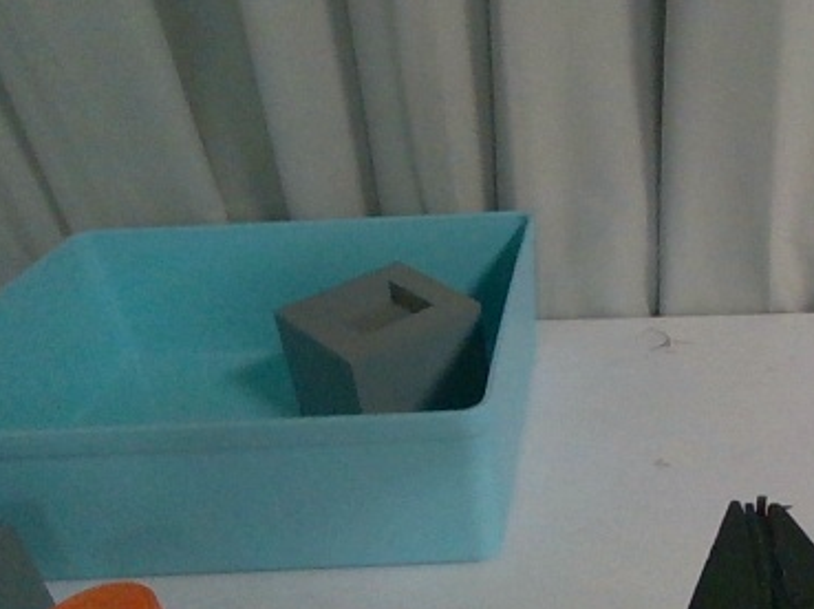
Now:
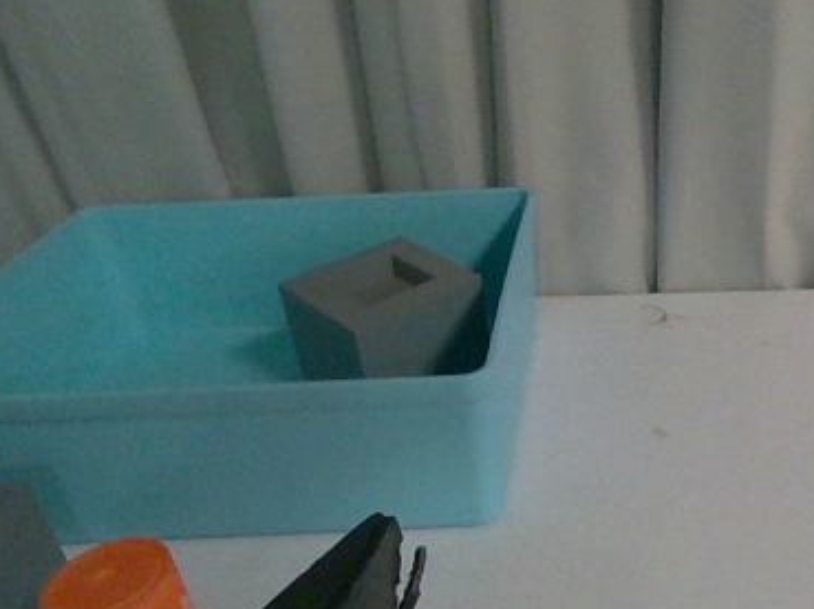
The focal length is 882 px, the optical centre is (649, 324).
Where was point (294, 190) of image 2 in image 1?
[291, 214]
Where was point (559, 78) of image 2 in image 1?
[559, 100]
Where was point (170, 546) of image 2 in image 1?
[159, 588]
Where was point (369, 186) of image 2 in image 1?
[367, 209]
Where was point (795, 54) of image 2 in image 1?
[799, 75]
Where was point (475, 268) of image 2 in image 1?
[474, 294]
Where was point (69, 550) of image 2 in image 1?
[56, 590]
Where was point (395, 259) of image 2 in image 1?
[393, 285]
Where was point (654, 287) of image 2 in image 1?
[655, 311]
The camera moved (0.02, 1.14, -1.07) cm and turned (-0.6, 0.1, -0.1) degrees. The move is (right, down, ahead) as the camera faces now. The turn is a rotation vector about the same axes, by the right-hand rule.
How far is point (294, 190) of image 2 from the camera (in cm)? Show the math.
Match in image 1: (291, 214)
Lens distortion: small
Corrected for the turn = (291, 214) rotated by (0.6, -0.1, 0.1) degrees = (289, 204)
Disparity in y = 204 - 190 = 14 px
Pixels from centre = 204 - 324 = -120 px
Depth = (focal length · move down - pixels from centre · move ahead) / disparity = (882 · 1.14 - (-120) · (-1.07)) / 14 = (1005.48 - 128.4) / 14 = 877.08 / 14 = 62.6 cm
